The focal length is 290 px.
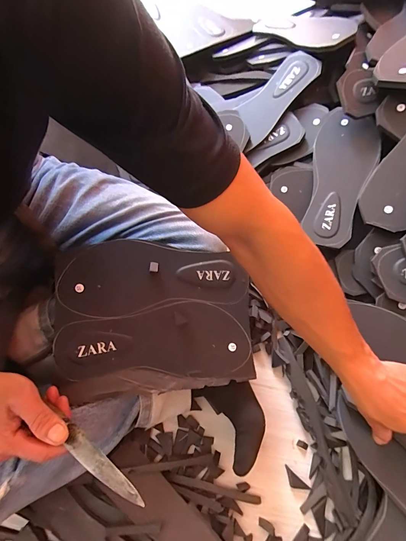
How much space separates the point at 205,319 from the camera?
0.397m

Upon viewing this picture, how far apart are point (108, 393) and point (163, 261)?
0.596 ft

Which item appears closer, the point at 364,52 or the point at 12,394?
the point at 12,394

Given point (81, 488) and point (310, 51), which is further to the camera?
point (310, 51)

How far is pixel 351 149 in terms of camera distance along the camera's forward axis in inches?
20.14

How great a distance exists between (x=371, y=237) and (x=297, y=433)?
12.83 inches

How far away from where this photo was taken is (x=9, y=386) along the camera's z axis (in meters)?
0.295

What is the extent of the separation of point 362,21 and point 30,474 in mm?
904

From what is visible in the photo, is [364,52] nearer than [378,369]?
No

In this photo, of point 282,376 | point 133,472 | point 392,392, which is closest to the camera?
point 392,392

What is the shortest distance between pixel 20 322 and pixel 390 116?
2.148 feet

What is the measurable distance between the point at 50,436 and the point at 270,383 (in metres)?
0.324

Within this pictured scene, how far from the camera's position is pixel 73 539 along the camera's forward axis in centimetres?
38.2

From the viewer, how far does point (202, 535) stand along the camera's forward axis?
1.221ft

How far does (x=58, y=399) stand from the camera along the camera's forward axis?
0.330 m

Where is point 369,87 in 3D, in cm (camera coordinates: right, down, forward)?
(26.0, -28.4, 45.5)

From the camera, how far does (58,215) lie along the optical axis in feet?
1.462

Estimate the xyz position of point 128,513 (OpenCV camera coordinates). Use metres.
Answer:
(-0.097, 0.317, 0.381)

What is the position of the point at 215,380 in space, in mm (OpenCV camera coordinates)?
(16, 147, 388)

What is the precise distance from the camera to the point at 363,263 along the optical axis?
469 millimetres

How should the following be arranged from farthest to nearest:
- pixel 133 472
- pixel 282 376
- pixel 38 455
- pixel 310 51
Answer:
pixel 310 51
pixel 282 376
pixel 133 472
pixel 38 455

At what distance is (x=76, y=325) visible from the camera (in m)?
0.367

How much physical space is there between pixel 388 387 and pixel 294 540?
26.6 cm
